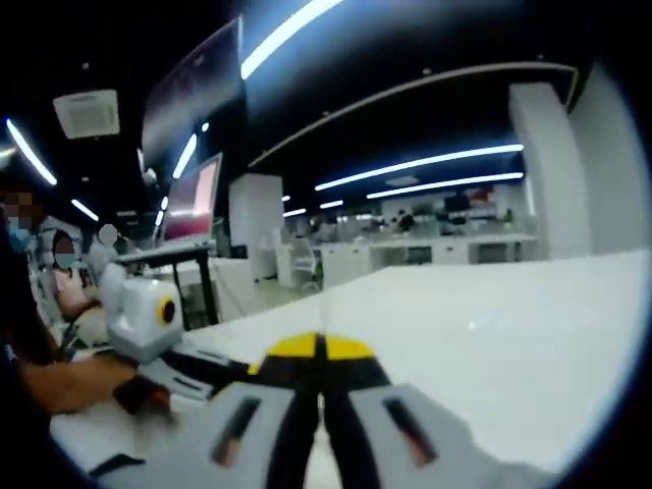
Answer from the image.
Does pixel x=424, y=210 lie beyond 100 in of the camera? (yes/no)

yes

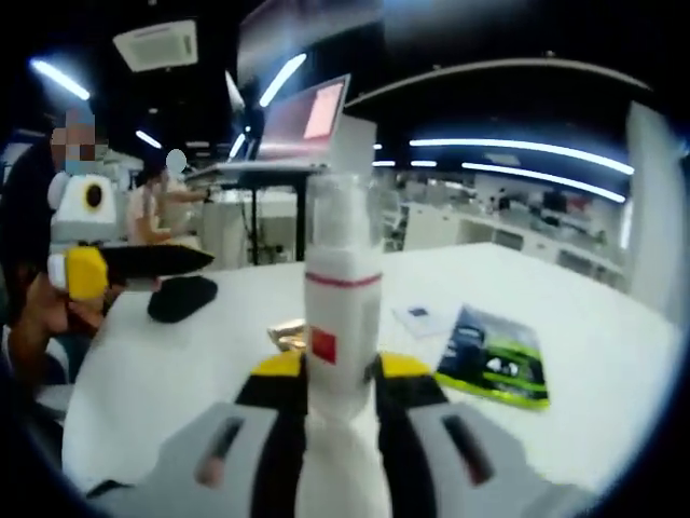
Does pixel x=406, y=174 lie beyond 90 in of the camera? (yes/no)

yes

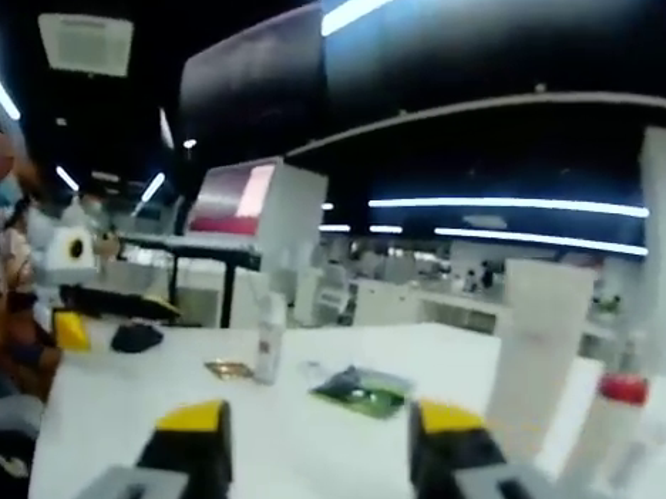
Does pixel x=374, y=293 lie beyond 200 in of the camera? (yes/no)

no

